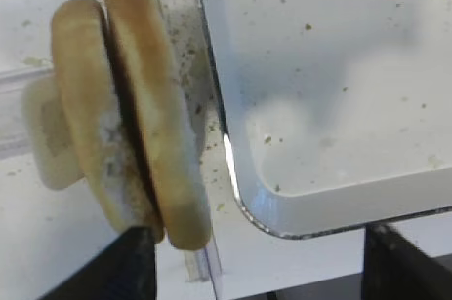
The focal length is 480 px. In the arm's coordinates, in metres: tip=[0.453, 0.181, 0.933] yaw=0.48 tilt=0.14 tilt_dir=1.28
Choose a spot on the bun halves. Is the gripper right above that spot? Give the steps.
Bun halves: at (128, 163)
Where the gripper would land: (237, 158)
Error right in the image ≈ -0.035 m
Error up in the image ≈ 0.018 m
Image right, in the arm's axes = (cos(yaw), sin(yaw)) = (cos(0.48), sin(0.48)) = (0.887, 0.462)
Image up, in the arm's axes = (-sin(yaw), cos(yaw)) = (-0.462, 0.887)
Move = error right × image right + error up × image up = -0.035 × (0.887, 0.462) + 0.018 × (-0.462, 0.887) = (-0.039, 0.000) m
Goal = tip + move = (0.453, 0.181) + (-0.039, 0.000) = (0.414, 0.181) m
Length of the move = √((-0.039)² + 0.000²) = 0.039 m
Lined up (within 0.02 m)? 0.039 ≥ 0.02, so no
